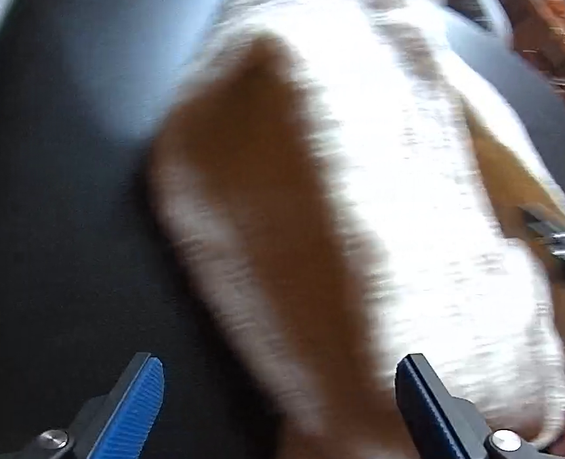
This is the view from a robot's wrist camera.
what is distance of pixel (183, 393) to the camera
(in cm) about 16.9 cm
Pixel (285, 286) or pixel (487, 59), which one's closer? pixel (285, 286)
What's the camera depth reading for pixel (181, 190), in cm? about 17.5 cm
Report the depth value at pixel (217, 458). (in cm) about 16.3 cm
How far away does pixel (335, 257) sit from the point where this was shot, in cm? about 14.3 cm
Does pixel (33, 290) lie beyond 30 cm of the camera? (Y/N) N
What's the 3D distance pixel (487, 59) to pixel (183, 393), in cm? about 53.0 cm
